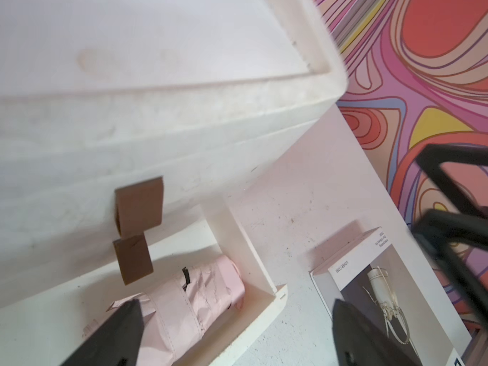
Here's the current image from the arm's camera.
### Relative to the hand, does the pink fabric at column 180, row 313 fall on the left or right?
left

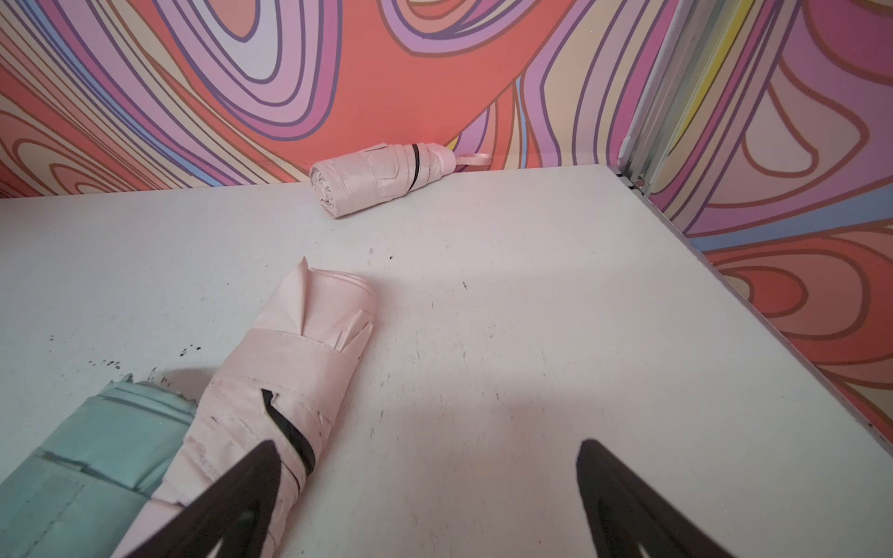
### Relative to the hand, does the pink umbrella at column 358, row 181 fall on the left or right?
left

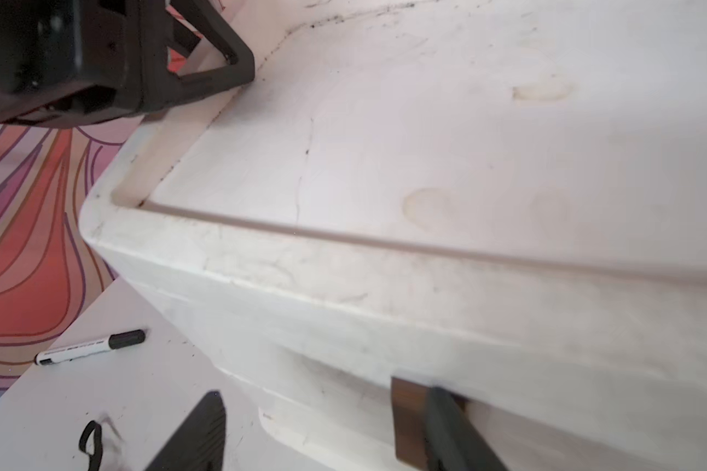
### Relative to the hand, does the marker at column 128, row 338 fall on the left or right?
left

